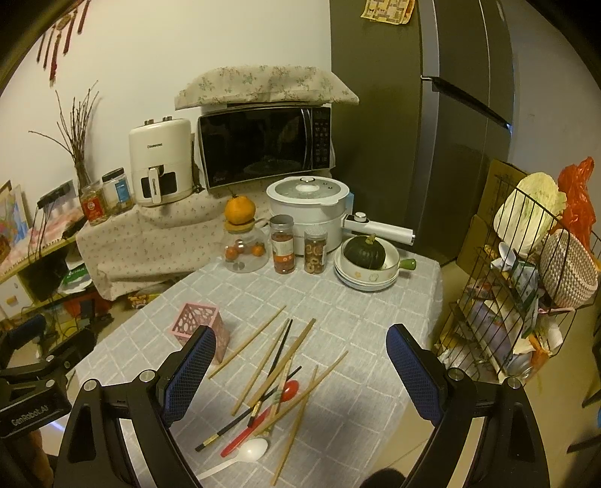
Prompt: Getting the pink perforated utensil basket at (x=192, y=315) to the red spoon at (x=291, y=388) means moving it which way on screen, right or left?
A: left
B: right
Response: B: right

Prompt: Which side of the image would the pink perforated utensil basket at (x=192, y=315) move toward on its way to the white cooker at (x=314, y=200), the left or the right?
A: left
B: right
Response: B: right

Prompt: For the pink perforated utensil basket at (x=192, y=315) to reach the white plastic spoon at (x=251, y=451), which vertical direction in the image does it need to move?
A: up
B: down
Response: B: down

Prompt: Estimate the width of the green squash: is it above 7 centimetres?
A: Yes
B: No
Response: A: Yes

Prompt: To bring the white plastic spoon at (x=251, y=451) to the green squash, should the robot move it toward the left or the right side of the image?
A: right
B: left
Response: A: right

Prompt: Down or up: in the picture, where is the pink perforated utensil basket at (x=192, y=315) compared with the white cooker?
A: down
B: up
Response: A: down

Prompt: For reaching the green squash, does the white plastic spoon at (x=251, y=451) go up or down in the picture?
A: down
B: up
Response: B: up

